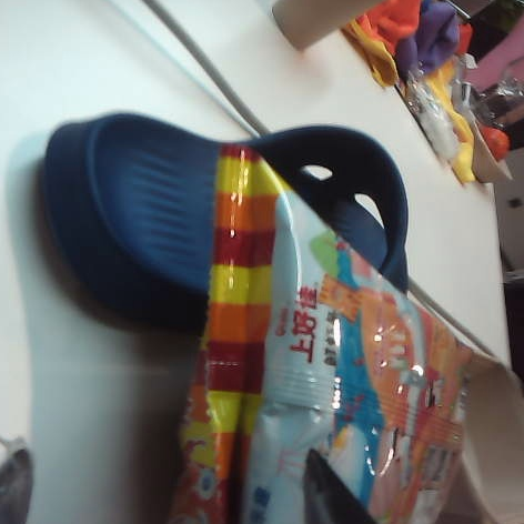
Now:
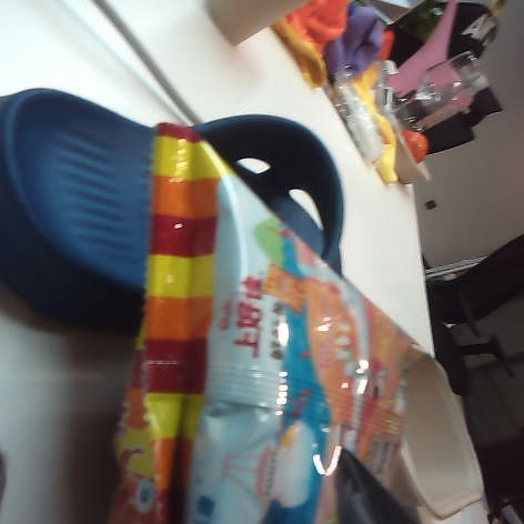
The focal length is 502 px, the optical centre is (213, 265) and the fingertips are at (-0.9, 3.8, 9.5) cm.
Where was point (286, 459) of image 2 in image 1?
[339, 458]
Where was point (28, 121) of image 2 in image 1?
[107, 142]
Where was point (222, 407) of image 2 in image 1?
[277, 407]
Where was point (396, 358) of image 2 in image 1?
[455, 367]
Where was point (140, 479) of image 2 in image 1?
[202, 468]
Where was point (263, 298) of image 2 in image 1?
[318, 307]
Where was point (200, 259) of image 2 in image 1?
[259, 269]
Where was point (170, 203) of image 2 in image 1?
[231, 218]
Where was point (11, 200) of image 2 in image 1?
[92, 214]
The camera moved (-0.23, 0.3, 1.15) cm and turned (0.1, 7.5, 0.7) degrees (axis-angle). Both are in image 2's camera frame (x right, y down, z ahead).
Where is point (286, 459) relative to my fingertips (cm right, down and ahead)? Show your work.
Match in image 1: (339, 458)
Lens distortion: small, but the parallax is too slight for a reliable depth
Estimated depth ≈ 12.0 cm
Right of the camera = (x - centre x) · depth / focal length = (286 - 213) · 12.0 / 502 = 1.7 cm
Down from the camera = (y - centre y) · depth / focal length = (459 - 265) · 12.0 / 502 = 4.6 cm
From the fingertips = (right, down, depth) - fingertips = (1.7, 4.6, 12.0) - (-0.9, 3.8, 9.5) = (2.6, 0.8, 2.5) cm
If I closed now, would that point be between the fingertips? no
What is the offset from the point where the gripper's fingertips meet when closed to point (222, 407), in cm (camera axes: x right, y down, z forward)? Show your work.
Match in image 1: (277, 407)
Lens distortion: small
Corrected for the turn = (277, 407) rotated by (-0.1, -7.5, -0.7) degrees = (213, 406)
Shift in x = 213 - 222 = -9 px, too small to triangulate
Estimated depth ≈ 11.8 cm
Right of the camera = (x - centre x) · depth / focal length = (222 - 213) · 11.8 / 502 = 0.2 cm
Down from the camera = (y - centre y) · depth / focal length = (407 - 265) · 11.8 / 502 = 3.3 cm
From the fingertips = (right, down, depth) - fingertips = (0.2, 3.3, 11.8) - (-0.9, 3.8, 9.5) = (1.1, -0.5, 2.3) cm
If I closed now, would that point be between the fingertips? no
